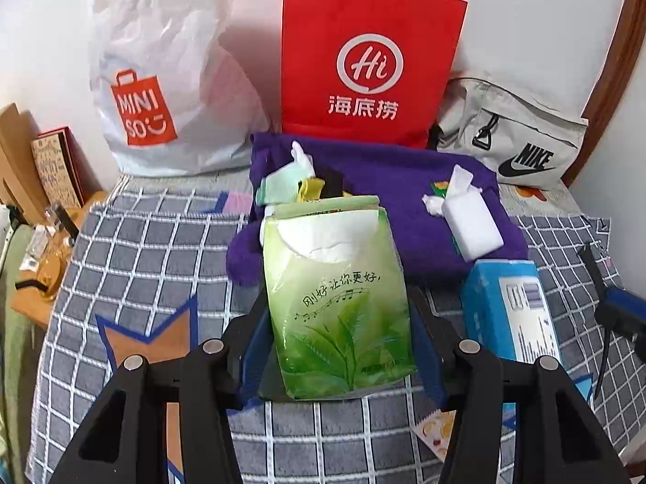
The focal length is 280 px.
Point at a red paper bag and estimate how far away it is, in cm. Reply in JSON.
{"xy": [369, 47], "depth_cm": 30.2}
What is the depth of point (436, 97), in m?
0.358
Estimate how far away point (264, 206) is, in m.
0.296
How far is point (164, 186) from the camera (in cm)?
33.9
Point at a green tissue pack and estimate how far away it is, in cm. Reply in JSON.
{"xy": [336, 287], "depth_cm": 10.4}
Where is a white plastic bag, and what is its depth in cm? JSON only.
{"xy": [178, 105], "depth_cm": 25.3}
